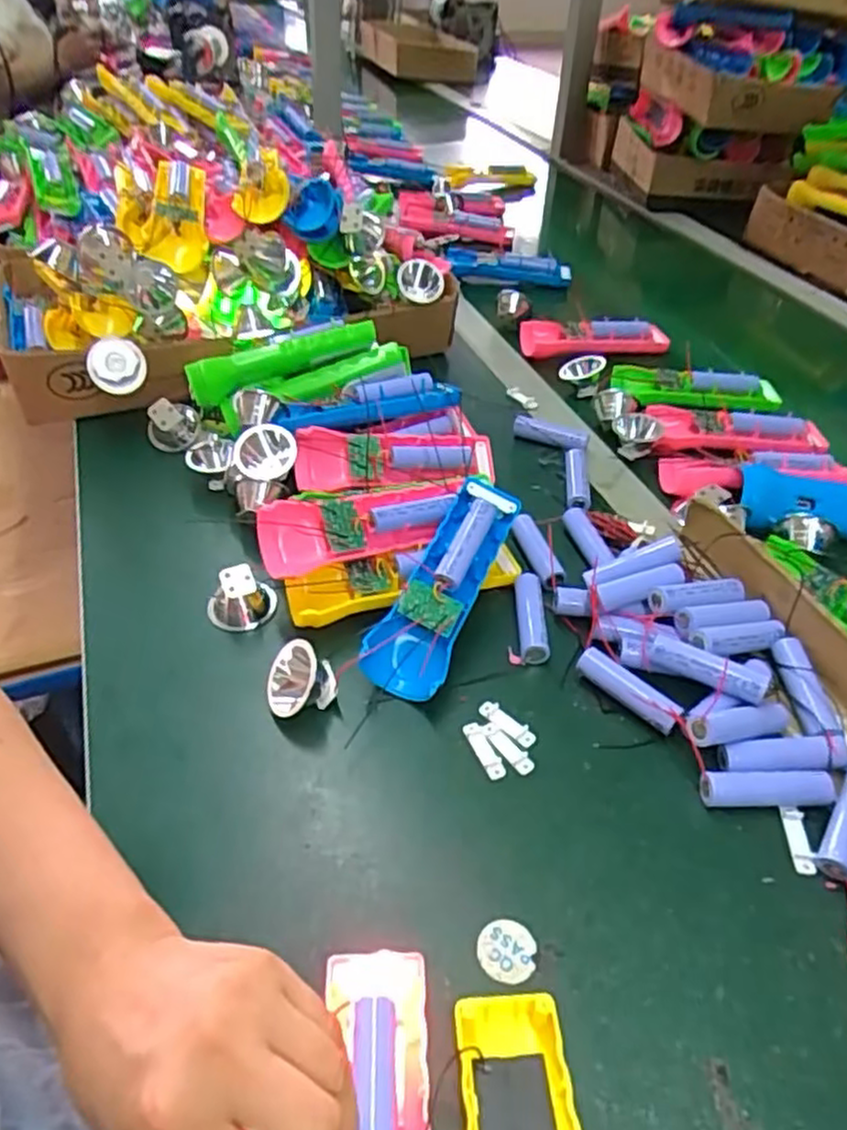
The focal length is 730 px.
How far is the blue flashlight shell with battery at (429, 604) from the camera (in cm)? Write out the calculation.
Endpoints: (491, 486), (387, 694)
Actual size ≈ 14.9 cm
Size in pixels = sqrt((491 - 387)^2 + (694 - 486)^2) = 233 px
Distance = focal length * actual size / size in pixels = 730 * 14.9 / 233 = 46.7 cm
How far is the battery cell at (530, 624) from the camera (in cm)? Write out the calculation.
Endpoints: (527, 572), (535, 666)
Actual size ≈ 6.2 cm
Size in pixels = sqrt((535 - 527)^2 + (666 - 572)^2) = 94 px
Distance = focal length * actual size / size in pixels = 730 * 6.2 / 94 = 48.1 cm
